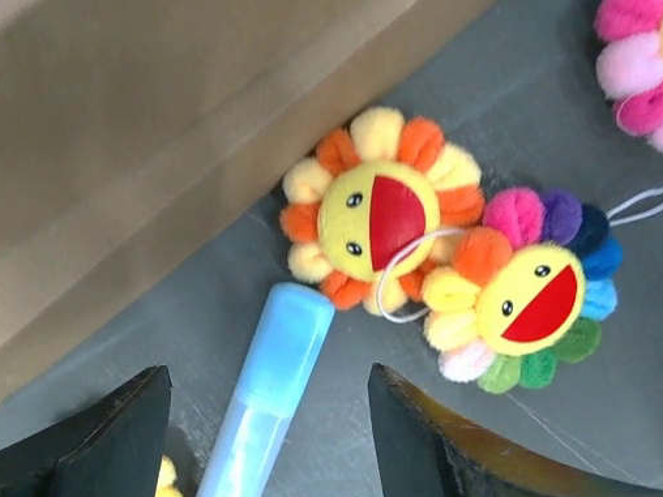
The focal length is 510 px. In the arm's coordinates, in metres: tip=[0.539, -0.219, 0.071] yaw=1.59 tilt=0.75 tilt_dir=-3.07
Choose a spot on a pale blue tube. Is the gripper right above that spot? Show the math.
Pale blue tube: at (264, 432)
Going straight down, the gripper lands at: (272, 358)
Offset right in the image ~ -0.003 m
Offset up in the image ~ -0.028 m
Image right, in the arm's axes = (cos(yaw), sin(yaw)) = (cos(1.59), sin(1.59)) = (-0.019, 1.000)
Image up, in the arm's axes = (-sin(yaw), cos(yaw)) = (-1.000, -0.019)
Move = offset right * image right + offset up * image up = -0.003 * (-0.019, 1.000) + (-0.028) * (-1.000, -0.019) = (0.028, -0.002) m
New position = tip + move = (0.539, -0.219) + (0.028, -0.002) = (0.567, -0.221) m
Distance to move = sqrt(0.028**2 + (-0.002)**2) = 0.028 m
Lined up (within 0.02 m)? 0.028 >= 0.02, so no
